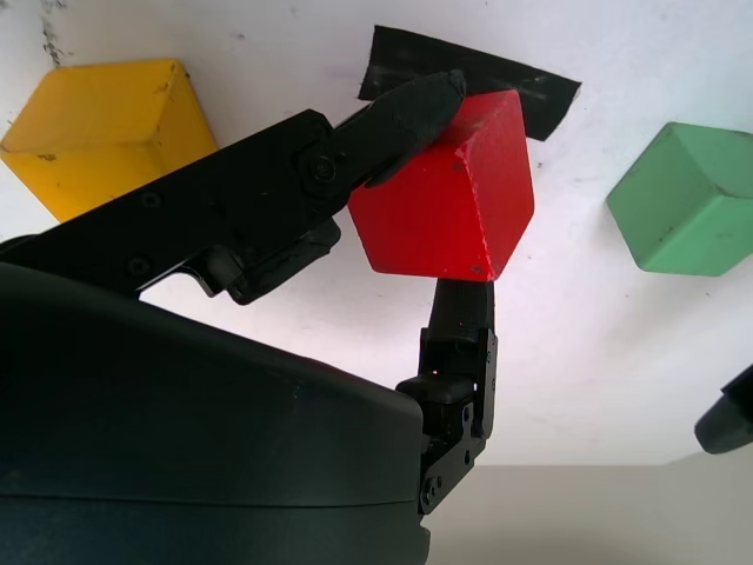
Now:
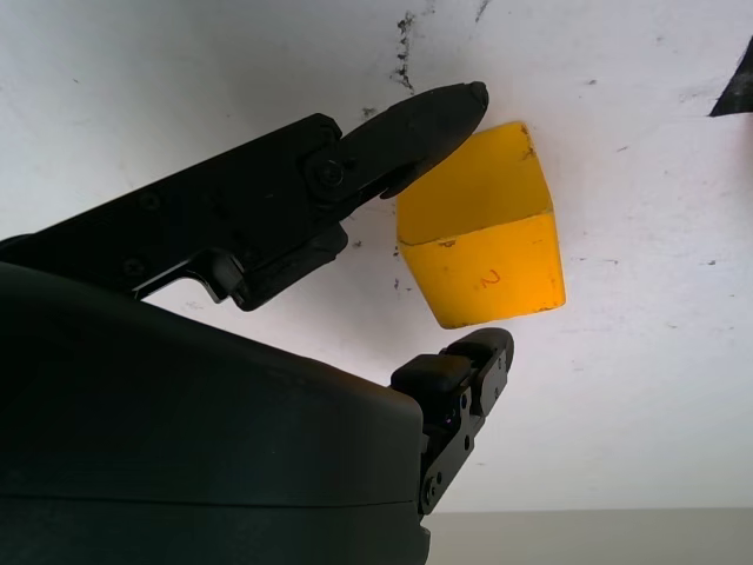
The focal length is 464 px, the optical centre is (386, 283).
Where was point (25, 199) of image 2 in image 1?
out of view
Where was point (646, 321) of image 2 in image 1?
[362, 295]
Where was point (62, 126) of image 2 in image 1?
out of view
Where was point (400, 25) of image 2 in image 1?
out of view
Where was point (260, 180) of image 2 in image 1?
on the gripper
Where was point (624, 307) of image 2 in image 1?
[338, 278]
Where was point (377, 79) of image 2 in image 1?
out of view
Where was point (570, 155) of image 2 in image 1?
[250, 116]
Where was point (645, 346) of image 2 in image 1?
[367, 318]
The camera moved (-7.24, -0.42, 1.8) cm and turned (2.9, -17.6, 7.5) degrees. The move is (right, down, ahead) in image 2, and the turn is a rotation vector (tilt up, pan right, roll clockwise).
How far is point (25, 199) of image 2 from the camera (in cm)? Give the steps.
Match in image 1: out of view, so can't triangulate
Depth ~ 18.7 cm
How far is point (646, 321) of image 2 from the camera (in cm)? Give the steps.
Match in image 1: (362, 295)
Lens distortion: small
With the camera's turn undone = (362, 295) rotated by (-2.9, 17.6, -7.5) degrees = (510, 313)
Disparity in x = 510 - 646 = -136 px
Pixels from centre = 510 - 386 = 124 px
Depth = (focal length * move right - pixels from centre * move ahead) / disparity = (464 * (-7.24) - 124 * 1.8) / (-136) = (-3359.36 - 223.2) / (-136) = -3582.56 / (-136) = 26.3 cm
